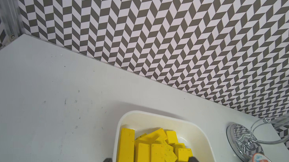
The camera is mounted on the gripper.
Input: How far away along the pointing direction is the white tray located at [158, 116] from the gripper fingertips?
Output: Around 8.1 inches forward.
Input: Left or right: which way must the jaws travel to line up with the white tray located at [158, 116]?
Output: That's right.
